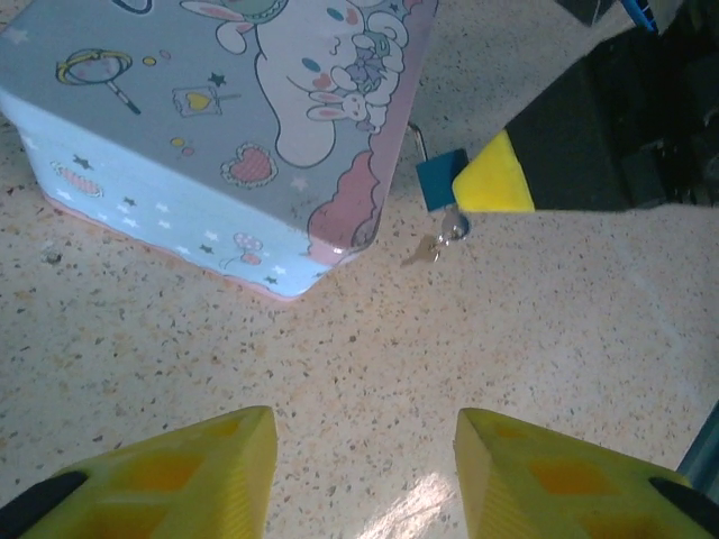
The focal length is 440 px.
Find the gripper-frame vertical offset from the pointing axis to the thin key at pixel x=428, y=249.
37 millimetres down
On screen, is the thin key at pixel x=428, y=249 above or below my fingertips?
above
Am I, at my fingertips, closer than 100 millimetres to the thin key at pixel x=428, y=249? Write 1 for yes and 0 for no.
0
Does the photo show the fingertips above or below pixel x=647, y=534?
above
